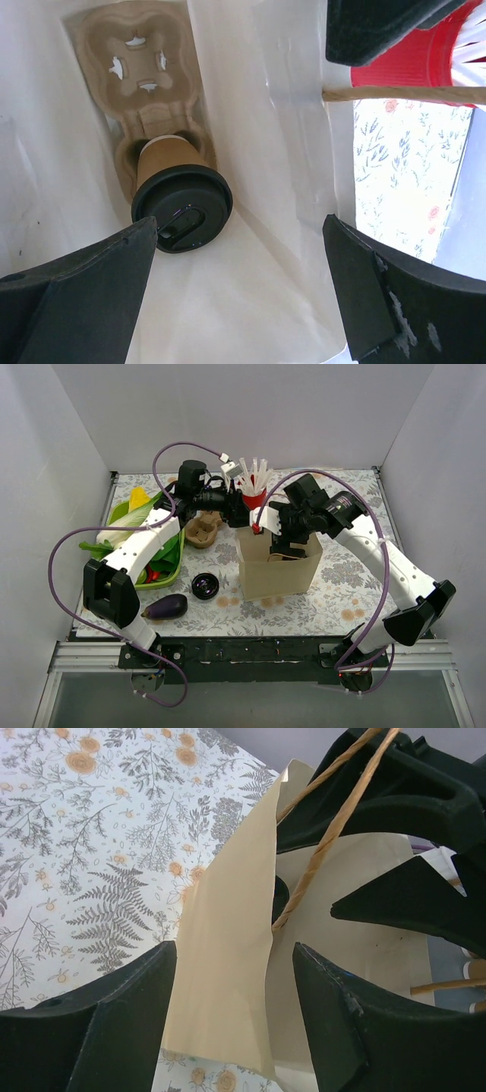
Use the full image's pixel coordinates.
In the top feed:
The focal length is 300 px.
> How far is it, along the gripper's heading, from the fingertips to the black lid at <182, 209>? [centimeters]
5.4 centimeters
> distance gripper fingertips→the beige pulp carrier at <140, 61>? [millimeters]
228 millimeters
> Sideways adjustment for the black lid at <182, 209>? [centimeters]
4.6 centimeters to the left
